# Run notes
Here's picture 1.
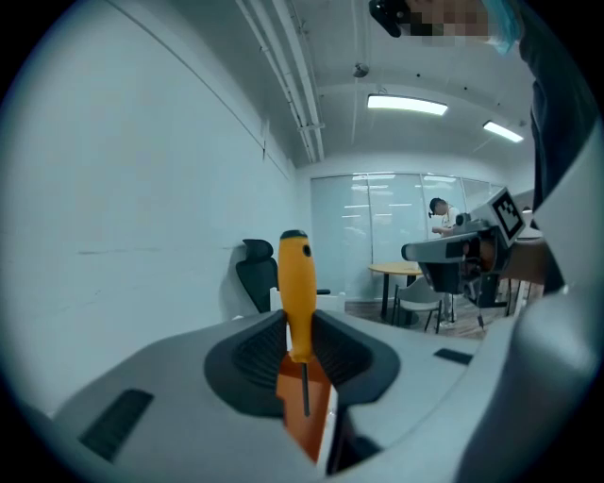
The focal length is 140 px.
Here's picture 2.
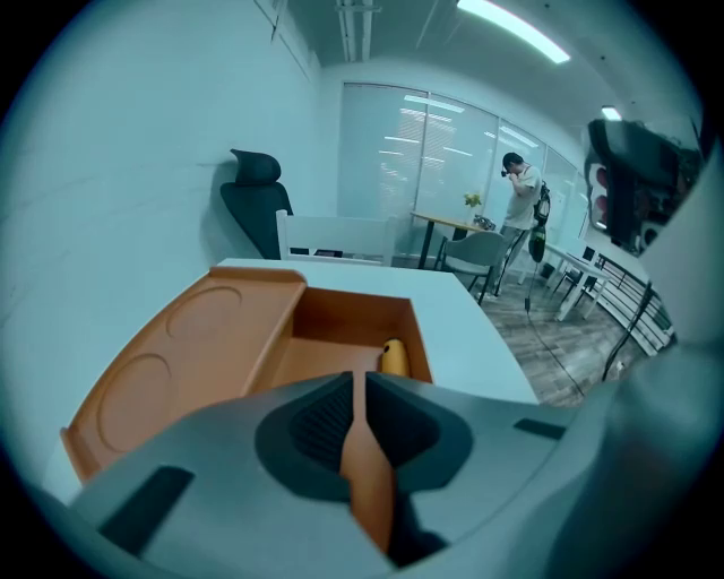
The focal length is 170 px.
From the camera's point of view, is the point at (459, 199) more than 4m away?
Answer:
Nope.
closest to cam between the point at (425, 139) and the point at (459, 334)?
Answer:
The point at (459, 334).
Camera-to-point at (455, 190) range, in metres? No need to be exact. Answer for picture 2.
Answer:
2.1m.
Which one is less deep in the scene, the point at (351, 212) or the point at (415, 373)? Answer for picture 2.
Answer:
The point at (415, 373).
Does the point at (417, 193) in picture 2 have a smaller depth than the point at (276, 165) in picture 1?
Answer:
Nope.
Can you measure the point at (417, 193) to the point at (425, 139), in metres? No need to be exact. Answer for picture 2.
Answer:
0.8m.
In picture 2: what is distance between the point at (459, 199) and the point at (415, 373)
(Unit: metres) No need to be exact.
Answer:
2.9m.
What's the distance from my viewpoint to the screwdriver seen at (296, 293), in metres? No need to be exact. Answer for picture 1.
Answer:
0.1m.
